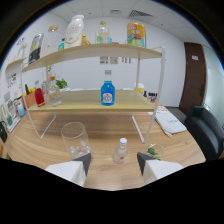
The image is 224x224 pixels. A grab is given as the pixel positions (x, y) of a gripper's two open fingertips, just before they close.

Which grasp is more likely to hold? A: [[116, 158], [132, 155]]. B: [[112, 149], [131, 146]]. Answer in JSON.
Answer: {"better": "B", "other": "misses"}

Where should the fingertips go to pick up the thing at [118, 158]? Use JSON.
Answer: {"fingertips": [[110, 149], [133, 146]]}

